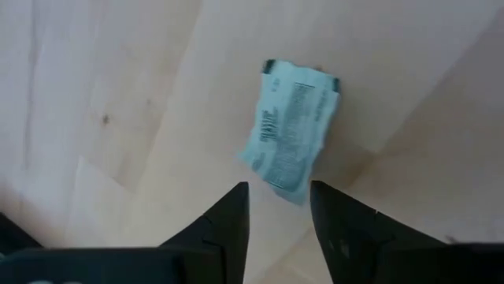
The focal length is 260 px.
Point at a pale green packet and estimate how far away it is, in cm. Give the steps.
Position in the image: (296, 106)
Opposite edges: (268, 183), (307, 68)
Apparent span = sqrt((307 - 268)^2 + (183 - 68)^2) = 121 px
True span: about 5.0 cm
Distance = focal length * true span / apparent span = 260 * 5.0 / 121 = 10.7 cm
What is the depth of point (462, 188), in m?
0.100
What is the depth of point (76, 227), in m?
0.203
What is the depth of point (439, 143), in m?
0.097
